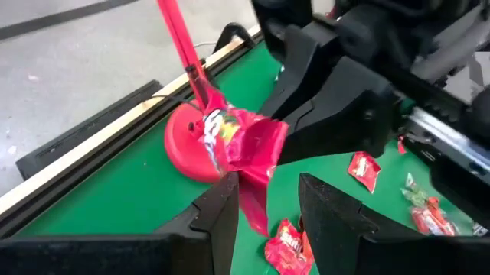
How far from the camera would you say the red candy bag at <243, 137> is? 11.5 centimeters
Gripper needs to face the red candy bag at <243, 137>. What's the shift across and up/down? left 1.2 centimeters, up 1.7 centimeters
